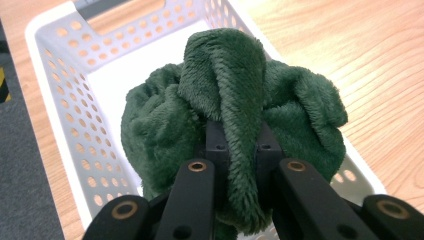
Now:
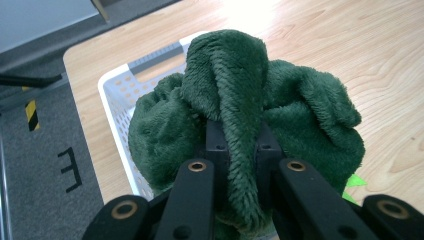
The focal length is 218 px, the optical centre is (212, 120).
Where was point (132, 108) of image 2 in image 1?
[93, 72]
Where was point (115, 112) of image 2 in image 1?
[59, 75]
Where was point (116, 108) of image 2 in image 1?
[62, 70]
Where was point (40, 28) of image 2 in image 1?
out of view
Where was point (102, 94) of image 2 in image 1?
[33, 47]
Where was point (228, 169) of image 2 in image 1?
moved
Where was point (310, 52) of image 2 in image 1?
out of view
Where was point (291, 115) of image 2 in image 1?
moved
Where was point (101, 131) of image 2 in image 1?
hidden
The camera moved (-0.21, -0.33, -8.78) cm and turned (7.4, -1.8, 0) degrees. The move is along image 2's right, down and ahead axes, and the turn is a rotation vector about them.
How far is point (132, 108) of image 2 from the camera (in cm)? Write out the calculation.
Same point in image 1: (93, 72)
Lens distortion: small
With the camera's turn undone = (93, 72) rotated by (-7.4, 1.8, 0) degrees = (104, 101)
Parallax in x = 104 − 132 = -28 px
Pixels from centre = 104 − 212 = -108 px
Depth = (focal length × move right − pixels from centre × move ahead) / parallax = (218 × (-0.21) − (-108) × (-8.78)) / (-28) = (-45.78 − 948.24) / (-28) = -994.02 / (-28) = 35.5 cm
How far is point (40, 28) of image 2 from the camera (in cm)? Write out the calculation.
Same point in image 1: out of view, so can't triangulate
Depth by eye ≈ 118.5 cm
